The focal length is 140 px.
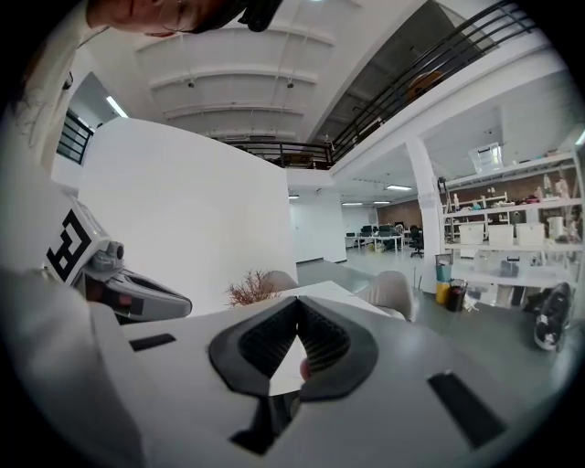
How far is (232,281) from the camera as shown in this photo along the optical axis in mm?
1410

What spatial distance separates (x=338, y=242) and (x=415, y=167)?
3759 mm

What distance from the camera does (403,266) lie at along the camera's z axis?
316.9cm

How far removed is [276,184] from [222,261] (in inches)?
46.47

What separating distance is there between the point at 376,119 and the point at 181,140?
142.28 inches

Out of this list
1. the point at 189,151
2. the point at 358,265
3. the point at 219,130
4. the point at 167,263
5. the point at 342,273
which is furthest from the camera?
the point at 219,130

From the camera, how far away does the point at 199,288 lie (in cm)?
124.6

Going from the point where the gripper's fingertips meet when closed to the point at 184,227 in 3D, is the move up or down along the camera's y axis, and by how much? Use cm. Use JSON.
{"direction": "up", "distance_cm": 10.1}

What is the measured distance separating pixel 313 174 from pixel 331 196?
67.33 inches

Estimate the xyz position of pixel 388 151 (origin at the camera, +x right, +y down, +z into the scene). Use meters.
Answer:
(1.634, -1.405, 1.945)

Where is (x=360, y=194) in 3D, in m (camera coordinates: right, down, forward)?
(2.593, -1.468, 5.029)

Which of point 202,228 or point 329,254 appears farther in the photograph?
point 329,254

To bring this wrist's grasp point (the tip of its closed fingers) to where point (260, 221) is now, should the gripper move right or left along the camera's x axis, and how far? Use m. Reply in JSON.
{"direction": "left", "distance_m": 0.408}

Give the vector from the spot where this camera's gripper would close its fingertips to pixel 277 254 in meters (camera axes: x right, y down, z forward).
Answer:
(-0.203, 0.230, 1.574)

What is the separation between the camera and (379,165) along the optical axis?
106.21 inches

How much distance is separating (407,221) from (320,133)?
552.0cm

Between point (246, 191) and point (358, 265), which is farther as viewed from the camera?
point (358, 265)

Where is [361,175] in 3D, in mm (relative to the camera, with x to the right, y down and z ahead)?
(1866, -1552, 3481)

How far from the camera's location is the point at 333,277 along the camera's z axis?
125.48 inches

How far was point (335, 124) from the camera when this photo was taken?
517.3 cm

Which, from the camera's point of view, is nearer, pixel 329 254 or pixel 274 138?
pixel 329 254

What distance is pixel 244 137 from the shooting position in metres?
5.498

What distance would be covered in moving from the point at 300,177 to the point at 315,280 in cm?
259.9

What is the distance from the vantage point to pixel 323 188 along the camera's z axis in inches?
177.52

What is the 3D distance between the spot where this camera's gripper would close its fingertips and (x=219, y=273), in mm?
1547

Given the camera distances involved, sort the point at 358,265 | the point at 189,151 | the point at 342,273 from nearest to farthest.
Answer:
the point at 189,151 < the point at 342,273 < the point at 358,265

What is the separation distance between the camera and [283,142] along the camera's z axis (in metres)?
3.462
